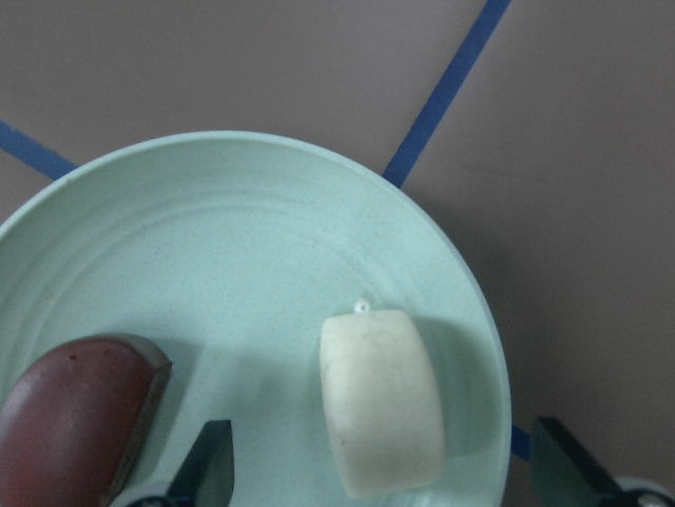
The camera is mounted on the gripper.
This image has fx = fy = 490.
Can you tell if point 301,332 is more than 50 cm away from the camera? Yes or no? no
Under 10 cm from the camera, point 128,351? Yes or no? no
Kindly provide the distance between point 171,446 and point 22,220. ~9.6 cm
